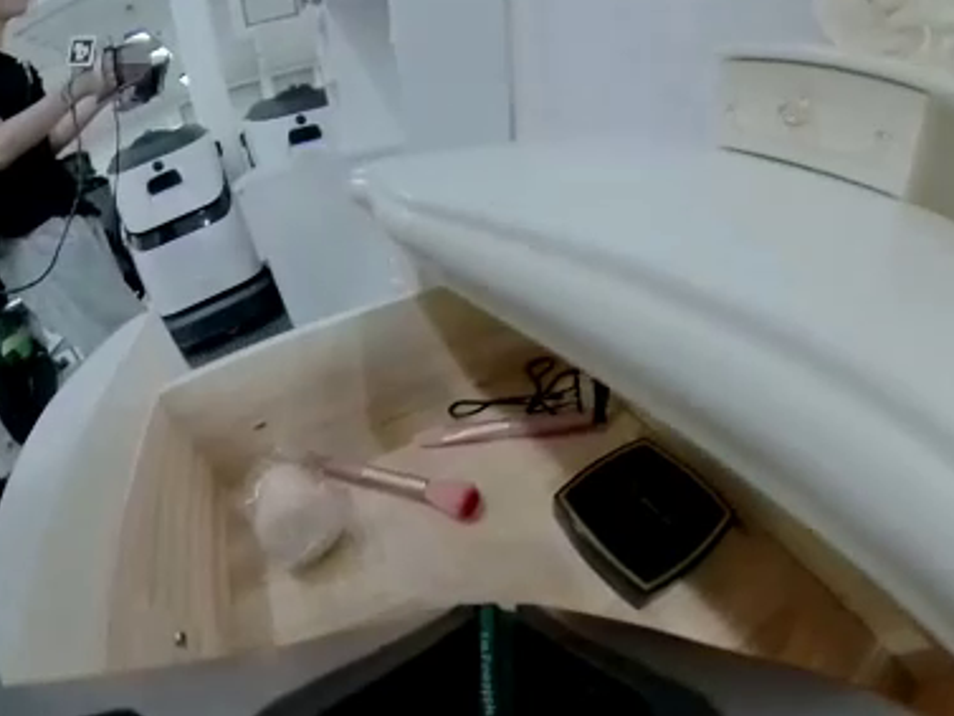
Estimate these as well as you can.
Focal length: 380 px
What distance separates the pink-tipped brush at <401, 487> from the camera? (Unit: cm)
19.5 centimetres
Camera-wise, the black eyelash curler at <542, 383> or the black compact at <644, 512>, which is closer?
the black compact
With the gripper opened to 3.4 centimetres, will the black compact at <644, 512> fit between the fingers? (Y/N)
N
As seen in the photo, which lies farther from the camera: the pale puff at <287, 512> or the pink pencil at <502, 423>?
the pink pencil
